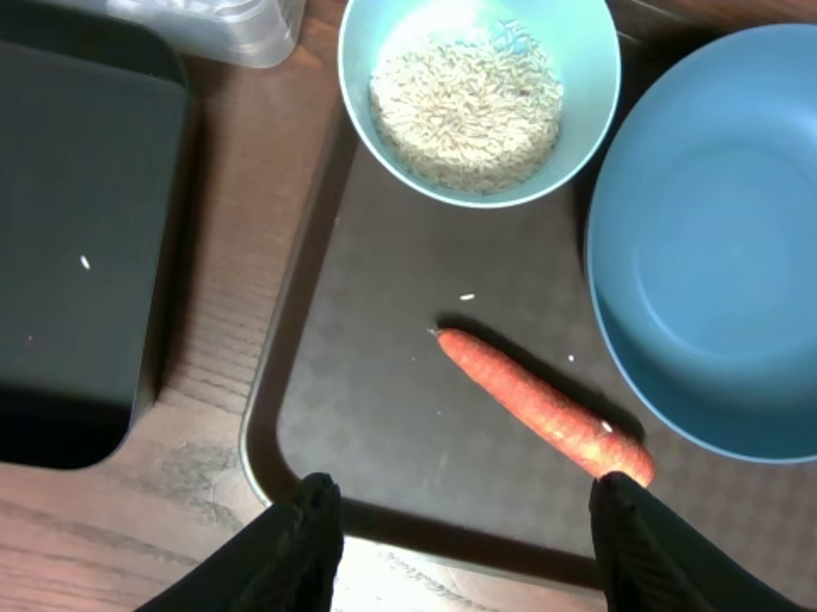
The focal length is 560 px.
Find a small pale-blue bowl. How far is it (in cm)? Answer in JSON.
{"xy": [572, 33], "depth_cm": 25.1}
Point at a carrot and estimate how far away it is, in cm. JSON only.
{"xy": [606, 451], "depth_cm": 26.9}
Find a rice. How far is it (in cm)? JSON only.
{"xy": [467, 92], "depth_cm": 26.1}
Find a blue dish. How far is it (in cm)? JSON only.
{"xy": [788, 228], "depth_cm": 29.9}
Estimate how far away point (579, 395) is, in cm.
29.3
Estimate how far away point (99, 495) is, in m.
0.27
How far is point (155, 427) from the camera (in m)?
0.27
